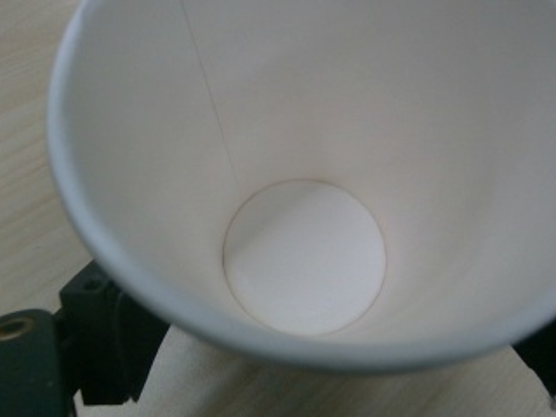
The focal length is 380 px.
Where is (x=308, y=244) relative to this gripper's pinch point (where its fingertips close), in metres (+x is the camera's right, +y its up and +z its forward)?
(-0.003, -0.006, 0.022)

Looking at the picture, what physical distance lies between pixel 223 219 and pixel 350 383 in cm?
6.4

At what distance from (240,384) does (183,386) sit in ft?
0.057

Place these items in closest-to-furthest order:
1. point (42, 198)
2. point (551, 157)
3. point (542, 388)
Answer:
1. point (551, 157)
2. point (542, 388)
3. point (42, 198)

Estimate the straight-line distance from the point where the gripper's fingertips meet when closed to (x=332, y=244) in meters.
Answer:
0.024

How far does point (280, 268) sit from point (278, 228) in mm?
15

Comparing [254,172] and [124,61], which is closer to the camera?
[124,61]

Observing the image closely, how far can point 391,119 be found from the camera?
101 millimetres

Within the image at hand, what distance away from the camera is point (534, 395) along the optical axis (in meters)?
0.114

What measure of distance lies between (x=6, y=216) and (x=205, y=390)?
9.6 cm

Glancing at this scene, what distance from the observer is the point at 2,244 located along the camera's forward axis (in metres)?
0.134

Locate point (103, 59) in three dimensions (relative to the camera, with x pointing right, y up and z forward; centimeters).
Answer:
(-3.0, 2.5, 6.4)

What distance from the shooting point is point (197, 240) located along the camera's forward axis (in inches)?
3.82

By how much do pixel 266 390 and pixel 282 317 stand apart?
0.022m

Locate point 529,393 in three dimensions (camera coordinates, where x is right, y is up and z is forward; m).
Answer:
(0.078, -0.058, 0.114)

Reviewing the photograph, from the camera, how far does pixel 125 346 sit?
72mm

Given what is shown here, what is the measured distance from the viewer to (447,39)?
0.246ft

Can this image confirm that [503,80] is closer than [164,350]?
Yes

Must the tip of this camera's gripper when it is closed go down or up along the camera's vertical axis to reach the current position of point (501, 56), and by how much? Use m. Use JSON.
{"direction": "up", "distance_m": 0.034}

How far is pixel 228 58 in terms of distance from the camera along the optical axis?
0.090 meters

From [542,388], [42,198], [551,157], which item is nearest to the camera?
[551,157]

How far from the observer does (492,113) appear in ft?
0.239

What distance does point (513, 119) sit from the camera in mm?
68

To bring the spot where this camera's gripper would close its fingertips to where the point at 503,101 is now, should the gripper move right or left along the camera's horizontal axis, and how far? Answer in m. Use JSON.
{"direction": "right", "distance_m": 0.029}

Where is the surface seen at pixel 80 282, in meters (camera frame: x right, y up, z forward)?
(-0.037, -0.014, 0.071)

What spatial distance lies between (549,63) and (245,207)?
10.0cm
